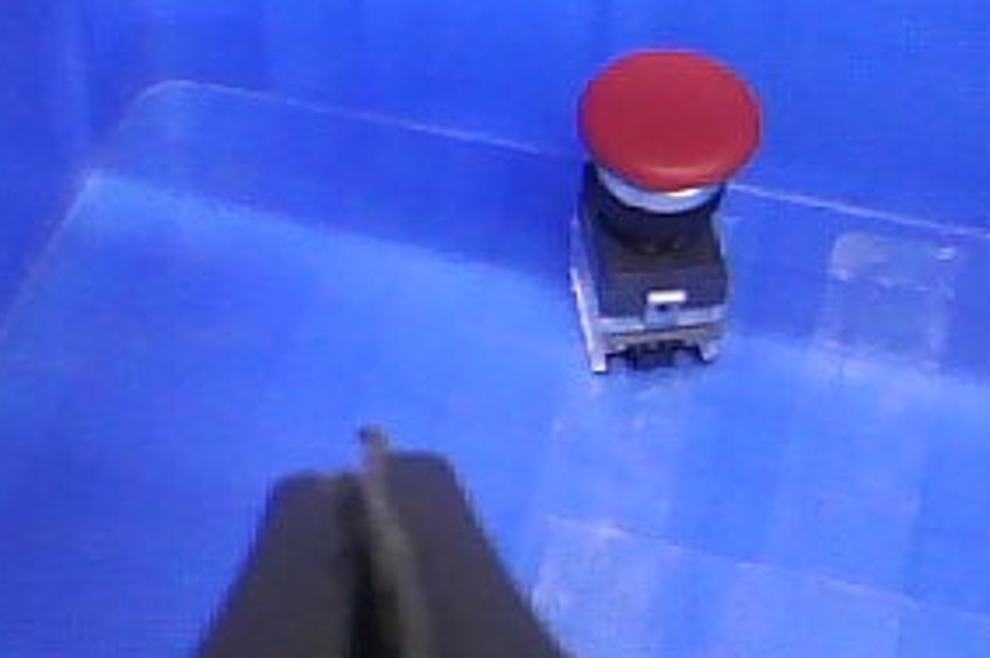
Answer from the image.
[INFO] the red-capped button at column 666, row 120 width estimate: 0.037 metres.
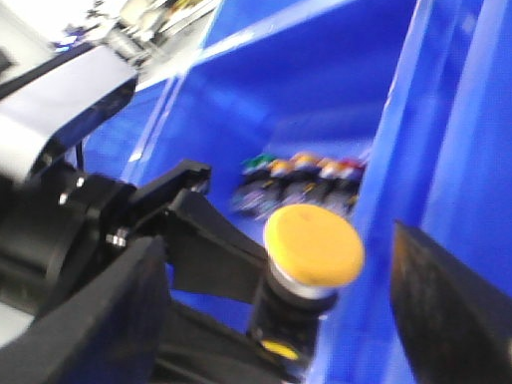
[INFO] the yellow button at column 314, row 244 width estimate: 0.035 metres.
